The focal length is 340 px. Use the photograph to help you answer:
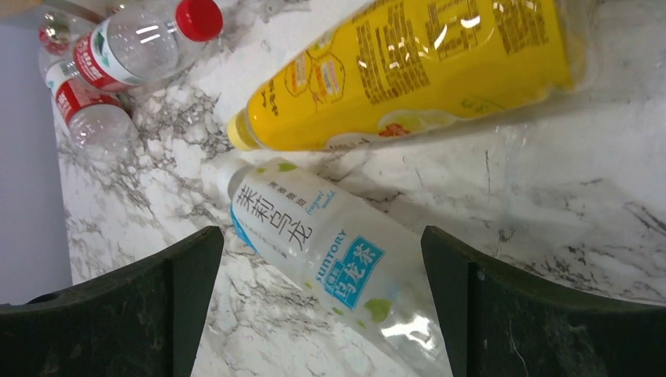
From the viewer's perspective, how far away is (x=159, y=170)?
395mm

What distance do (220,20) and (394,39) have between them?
190 millimetres

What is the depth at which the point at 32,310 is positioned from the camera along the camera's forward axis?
0.061 meters

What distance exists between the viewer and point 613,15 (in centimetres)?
14.1

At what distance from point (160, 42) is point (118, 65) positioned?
0.174 feet

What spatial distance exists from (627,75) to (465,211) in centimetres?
9.1

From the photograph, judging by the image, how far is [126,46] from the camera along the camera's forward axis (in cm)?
28.8

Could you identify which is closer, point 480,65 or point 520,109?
point 480,65

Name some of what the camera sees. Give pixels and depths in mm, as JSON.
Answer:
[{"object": "white-labelled bottle", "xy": [330, 251], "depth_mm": 165}, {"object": "yellow bottle", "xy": [416, 71], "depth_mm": 127}]

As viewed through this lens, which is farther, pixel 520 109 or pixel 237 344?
pixel 237 344

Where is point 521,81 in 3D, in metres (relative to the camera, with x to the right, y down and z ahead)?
(0.063, -0.037, 0.114)

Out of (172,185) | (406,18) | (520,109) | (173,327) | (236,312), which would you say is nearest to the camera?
(173,327)

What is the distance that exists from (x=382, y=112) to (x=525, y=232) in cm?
9.6

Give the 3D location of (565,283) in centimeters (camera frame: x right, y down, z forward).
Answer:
(11.1, 4.5, 16.3)

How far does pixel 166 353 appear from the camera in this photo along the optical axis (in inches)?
3.96

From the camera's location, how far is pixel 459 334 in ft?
0.350

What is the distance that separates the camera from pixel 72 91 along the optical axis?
38.4 centimetres

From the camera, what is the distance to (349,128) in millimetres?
167
